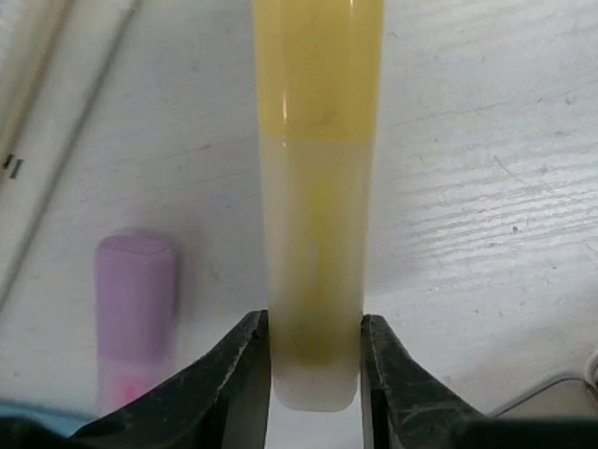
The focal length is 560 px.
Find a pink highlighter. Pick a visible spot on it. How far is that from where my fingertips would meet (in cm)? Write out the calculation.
Where the fingertips would meet: pixel (317, 327), depth ~ 14.9 cm
Pink highlighter: pixel (137, 316), depth ~ 17.6 cm
Ahead = object depth - fingertip depth = 17.6 - 14.9 = 2.7 cm
Right of the fingertips ~ -5.8 cm
Down from the fingertips ~ 0.0 cm
Distance = sqrt(ahead**2 + right**2 + down**2) = sqrt(2.7**2 + (-5.8)**2 + 0.0**2) = 6.4 cm
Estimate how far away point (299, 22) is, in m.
0.10
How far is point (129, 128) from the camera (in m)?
0.17
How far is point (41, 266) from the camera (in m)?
0.19
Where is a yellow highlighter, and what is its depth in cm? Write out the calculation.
Location: (317, 132)
Opposite edges: (260, 164), (371, 164)
Apparent span = 371 - 260 = 111 px
Physical span ~ 2.3 cm
Distance from the camera = focal length * physical span / apparent span = 560 * 2.3 / 111 = 11.6 cm
